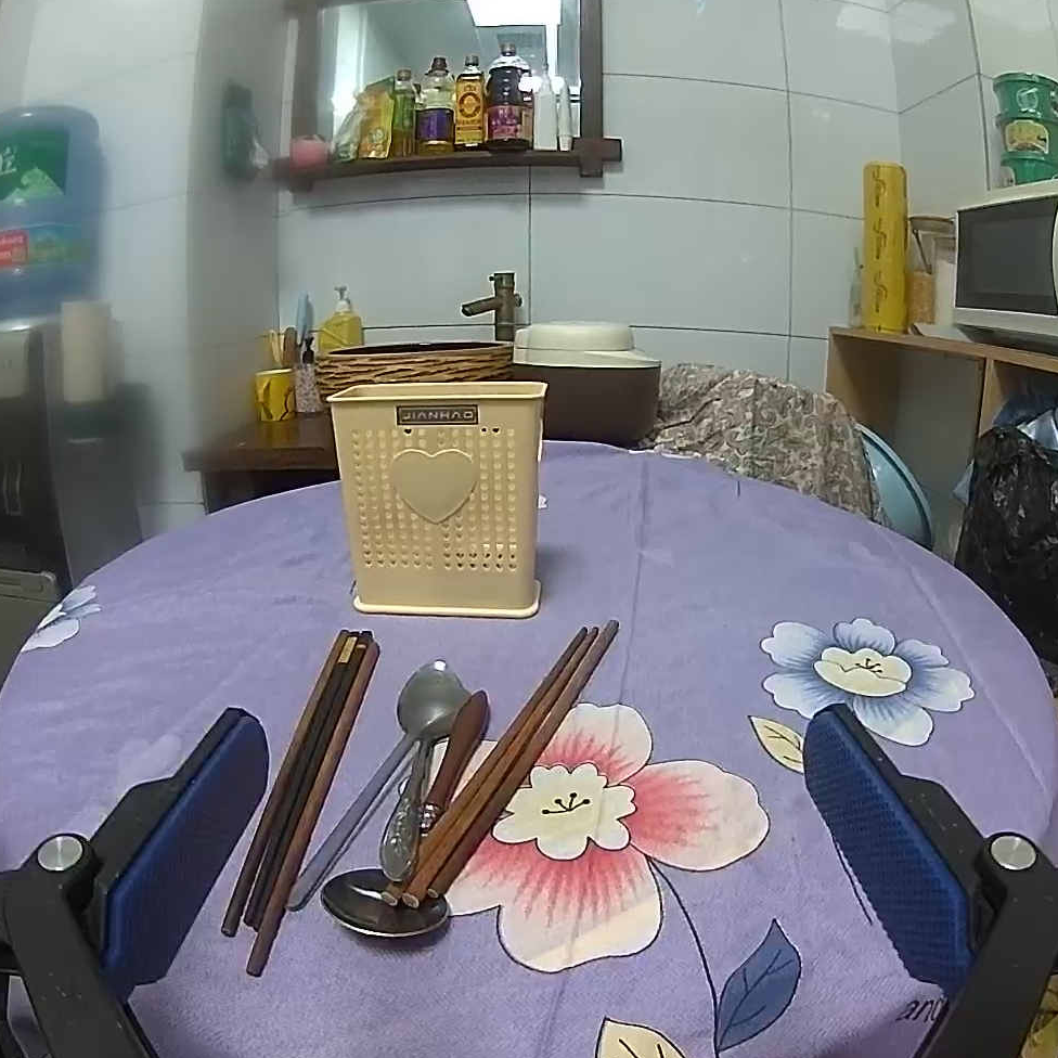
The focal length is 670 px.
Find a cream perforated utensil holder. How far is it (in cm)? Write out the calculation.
Location: (438, 465)
Opposite edges: (342, 494), (536, 499)
Size in the image = √((536 − 342)² + (499 − 494)²) = 194 px
Real size ≈ 13.1 cm
Distance from the camera = focal length × real size ÷ size in the image = 670 × 13.1 ÷ 194 = 45.2 cm
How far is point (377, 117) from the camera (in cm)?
121.5
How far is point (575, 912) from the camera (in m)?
0.22
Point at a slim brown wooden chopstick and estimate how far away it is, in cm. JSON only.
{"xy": [492, 808], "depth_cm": 27.6}
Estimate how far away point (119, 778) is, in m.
0.27
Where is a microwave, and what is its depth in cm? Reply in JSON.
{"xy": [1034, 245], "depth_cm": 72.9}
